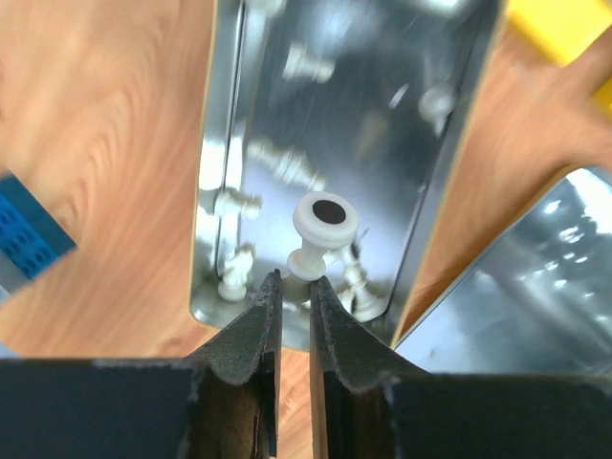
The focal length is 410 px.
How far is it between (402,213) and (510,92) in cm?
8.3

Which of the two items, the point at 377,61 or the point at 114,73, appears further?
the point at 114,73

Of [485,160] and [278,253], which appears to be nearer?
[485,160]

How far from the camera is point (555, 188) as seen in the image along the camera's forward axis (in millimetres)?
216

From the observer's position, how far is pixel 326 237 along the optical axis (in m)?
0.114

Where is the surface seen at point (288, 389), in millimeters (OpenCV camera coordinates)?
(-13, 118, 303)

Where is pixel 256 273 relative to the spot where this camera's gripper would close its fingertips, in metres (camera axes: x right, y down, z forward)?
(-0.029, 0.010, 0.121)

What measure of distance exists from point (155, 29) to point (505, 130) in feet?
0.643

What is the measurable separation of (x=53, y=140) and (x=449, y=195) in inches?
9.67

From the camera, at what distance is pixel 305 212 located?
117 mm

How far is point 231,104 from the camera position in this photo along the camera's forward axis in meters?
0.232

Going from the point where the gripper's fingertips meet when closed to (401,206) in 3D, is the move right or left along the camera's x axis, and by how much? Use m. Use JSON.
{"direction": "right", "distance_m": 0.057}

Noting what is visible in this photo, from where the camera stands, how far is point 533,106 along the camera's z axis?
0.693 ft

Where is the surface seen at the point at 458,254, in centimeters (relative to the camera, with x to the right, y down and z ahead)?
(9.0, 1.5, 24.6)

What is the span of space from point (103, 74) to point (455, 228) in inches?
8.79

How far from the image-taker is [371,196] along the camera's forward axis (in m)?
0.239

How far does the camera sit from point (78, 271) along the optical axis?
293 mm

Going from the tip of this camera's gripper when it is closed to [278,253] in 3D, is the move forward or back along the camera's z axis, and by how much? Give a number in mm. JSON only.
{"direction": "forward", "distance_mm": 113}

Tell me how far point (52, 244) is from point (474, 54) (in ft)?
0.904

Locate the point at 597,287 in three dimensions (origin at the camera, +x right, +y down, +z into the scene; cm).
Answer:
(16.6, 3.3, 23.6)

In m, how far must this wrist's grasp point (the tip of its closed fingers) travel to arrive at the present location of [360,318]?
0.114

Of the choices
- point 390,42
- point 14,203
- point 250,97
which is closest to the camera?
point 390,42

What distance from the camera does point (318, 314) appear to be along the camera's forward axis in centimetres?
10.4

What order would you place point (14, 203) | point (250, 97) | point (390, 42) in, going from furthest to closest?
point (14, 203), point (250, 97), point (390, 42)

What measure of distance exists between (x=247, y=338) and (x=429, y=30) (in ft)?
0.599

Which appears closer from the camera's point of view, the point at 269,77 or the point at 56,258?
the point at 269,77

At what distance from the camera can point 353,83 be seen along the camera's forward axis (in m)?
0.218
